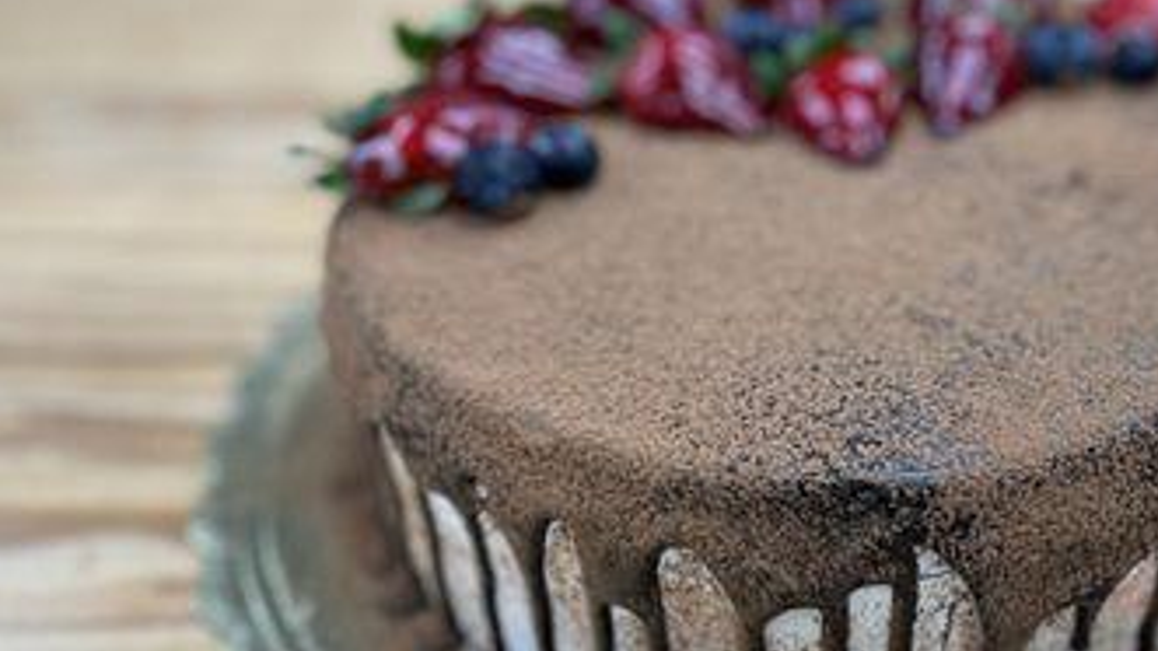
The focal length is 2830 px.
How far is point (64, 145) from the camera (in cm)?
83.3
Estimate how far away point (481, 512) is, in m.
0.611
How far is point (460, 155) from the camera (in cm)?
64.0
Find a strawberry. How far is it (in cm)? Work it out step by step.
Location: (428, 145)
Opposite edges: (348, 176), (516, 106)
Size in the image = √((516 - 348)² + (176 - 106)²) = 182 px
Real size ≈ 4.1 cm
Depth = focal length × real size / size in the image = 2830 × 4.1 / 182 = 63.8 cm
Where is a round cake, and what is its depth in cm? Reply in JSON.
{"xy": [869, 418], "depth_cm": 58.5}
